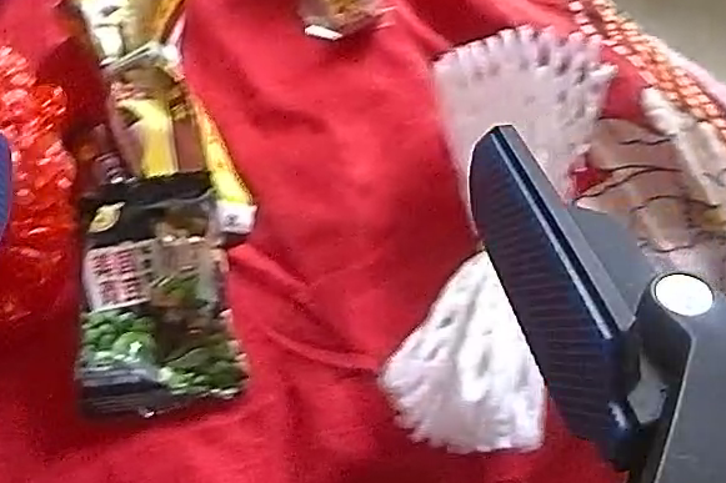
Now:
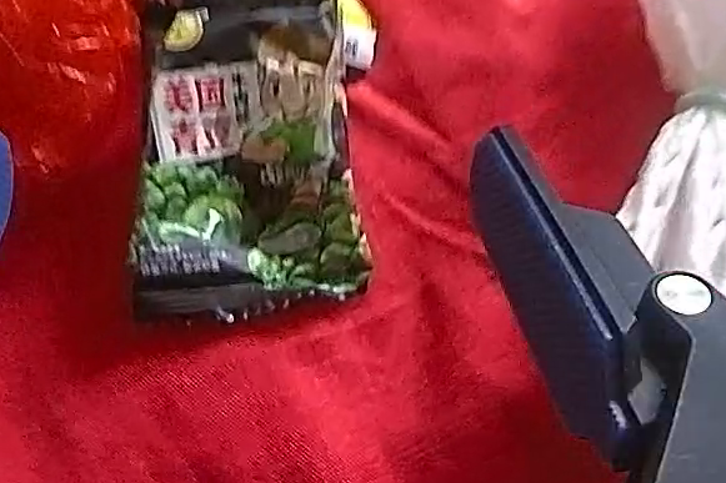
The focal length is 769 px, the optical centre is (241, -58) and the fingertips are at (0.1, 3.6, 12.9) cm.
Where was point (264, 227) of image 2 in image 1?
[170, 351]
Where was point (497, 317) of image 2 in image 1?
[343, 405]
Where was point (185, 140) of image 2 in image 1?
[110, 294]
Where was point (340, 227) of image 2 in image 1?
[223, 350]
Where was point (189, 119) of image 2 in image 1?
[112, 279]
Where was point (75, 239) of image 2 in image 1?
[36, 369]
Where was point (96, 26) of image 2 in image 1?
[44, 217]
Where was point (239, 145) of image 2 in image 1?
[148, 296]
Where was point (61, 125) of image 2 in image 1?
[24, 286]
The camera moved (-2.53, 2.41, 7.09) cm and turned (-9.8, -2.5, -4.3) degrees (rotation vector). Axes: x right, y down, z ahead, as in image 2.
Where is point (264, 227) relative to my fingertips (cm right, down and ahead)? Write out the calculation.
Match in image 1: (170, 351)
Lens distortion: too large to triangulate
Depth by eye ≈ 16.0 cm
Right of the camera ≈ 0.5 cm
Down from the camera ≈ 6.2 cm
Offset = (right, down, depth) − fingertips = (0.5, 6.2, 16.0) − (0.1, 3.6, 12.9) = (0.4, 2.6, 3.1) cm
Between the fingers? no
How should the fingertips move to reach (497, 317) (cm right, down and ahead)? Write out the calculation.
Match in image 1: (343, 405)
Lens distortion: too large to triangulate
Depth by eye ≈ 14.3 cm
Right of the camera ≈ 5.5 cm
Down from the camera ≈ 8.0 cm
Offset = (right, down, depth) − fingertips = (5.5, 8.0, 14.3) − (0.1, 3.6, 12.9) = (5.4, 4.4, 1.4) cm
Between the fingers? no
